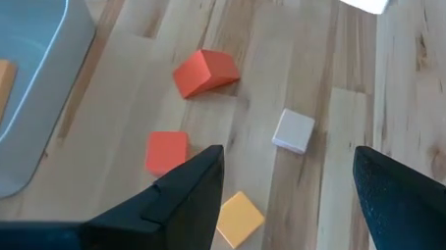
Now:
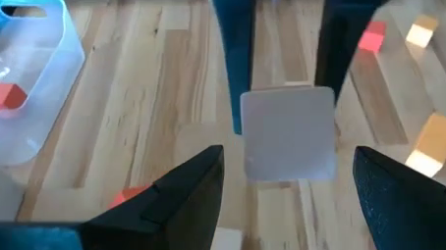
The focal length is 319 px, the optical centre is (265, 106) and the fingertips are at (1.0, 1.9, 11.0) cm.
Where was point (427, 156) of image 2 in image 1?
out of view
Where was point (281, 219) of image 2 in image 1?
[351, 120]
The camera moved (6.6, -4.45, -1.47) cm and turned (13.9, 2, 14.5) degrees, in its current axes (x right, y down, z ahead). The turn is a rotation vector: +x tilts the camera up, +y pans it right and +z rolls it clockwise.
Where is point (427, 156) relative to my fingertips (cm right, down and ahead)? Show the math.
In image 1: out of view, so can't triangulate
Depth ≈ 32.3 cm
Right of the camera ≈ 16.6 cm
Down from the camera ≈ 5.1 cm
Offset = (right, down, depth) − fingertips = (16.6, 5.1, 32.3) − (1.0, 1.9, 11.0) = (15.6, 3.2, 21.3) cm
Between the fingers? no
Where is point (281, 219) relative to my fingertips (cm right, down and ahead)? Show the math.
In image 1: (351, 120)
Lens distortion: small
Without the rotation = (351, 120) rotated by (-13.9, -2, -14.5) degrees = (353, 177)
Shift in x = 353 − 281 = 72 px
Pixels from centre = 353 − 265 = 88 px
Depth = (focal length × move right − pixels from centre × move ahead) ÷ shift = (319 × 6.6 − 88 × (-1.47)) ÷ 72 = (2105.4 − (-129.36)) ÷ 72 = 2234.76 ÷ 72 = 31.0 cm
Right of the camera = (x − centre x) × depth ÷ focal length = (281 − 265) × 31.0 ÷ 319 = 1.6 cm
Down from the camera = (y − centre y) × depth ÷ focal length = (219 − 106) × 31.0 ÷ 319 = 11.0 cm
Offset = (right, down, depth) − fingertips = (1.6, 11.0, 31.0) − (1.0, 1.9, 11.0) = (0.6, 9.1, 20.0) cm
Between the fingers? no
